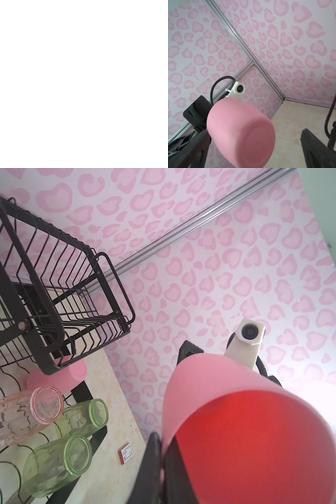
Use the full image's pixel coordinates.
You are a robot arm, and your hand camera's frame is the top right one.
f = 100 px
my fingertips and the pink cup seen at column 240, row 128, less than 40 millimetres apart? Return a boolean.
true

